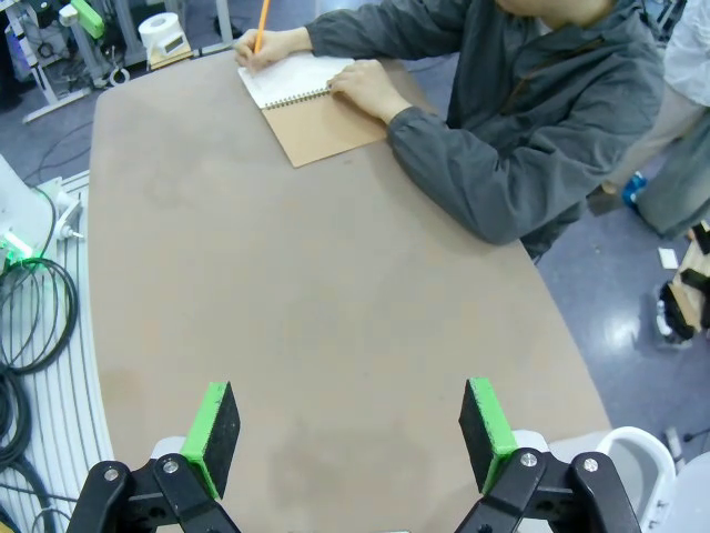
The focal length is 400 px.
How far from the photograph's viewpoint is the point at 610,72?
409 millimetres

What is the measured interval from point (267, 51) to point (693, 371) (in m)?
2.141

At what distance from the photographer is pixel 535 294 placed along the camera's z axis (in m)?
0.508

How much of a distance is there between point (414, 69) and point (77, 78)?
81.10 inches

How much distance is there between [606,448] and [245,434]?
14.46 inches

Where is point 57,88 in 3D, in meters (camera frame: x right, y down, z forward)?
(-1.938, -1.227, 1.881)

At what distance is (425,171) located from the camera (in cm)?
52.6

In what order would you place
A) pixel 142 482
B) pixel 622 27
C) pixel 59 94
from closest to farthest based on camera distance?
pixel 142 482 → pixel 622 27 → pixel 59 94

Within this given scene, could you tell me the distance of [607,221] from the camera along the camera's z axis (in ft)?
5.689

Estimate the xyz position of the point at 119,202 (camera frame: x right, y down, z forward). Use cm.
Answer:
(-35.5, -11.2, 52.6)

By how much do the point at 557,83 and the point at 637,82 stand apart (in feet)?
0.432

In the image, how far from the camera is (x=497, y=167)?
1.568ft

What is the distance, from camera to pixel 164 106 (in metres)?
0.618

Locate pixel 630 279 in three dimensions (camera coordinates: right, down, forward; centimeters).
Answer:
(129.8, 0.7, 159.7)

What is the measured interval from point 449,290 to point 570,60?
0.375 metres

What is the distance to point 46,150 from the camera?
1.689 meters

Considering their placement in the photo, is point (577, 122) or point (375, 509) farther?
point (577, 122)

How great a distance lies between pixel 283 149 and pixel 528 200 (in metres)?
0.360

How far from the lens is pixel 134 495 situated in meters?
0.080

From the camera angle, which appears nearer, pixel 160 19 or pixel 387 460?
pixel 387 460

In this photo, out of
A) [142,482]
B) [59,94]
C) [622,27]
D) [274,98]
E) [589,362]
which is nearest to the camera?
[142,482]

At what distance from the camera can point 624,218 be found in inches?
69.14
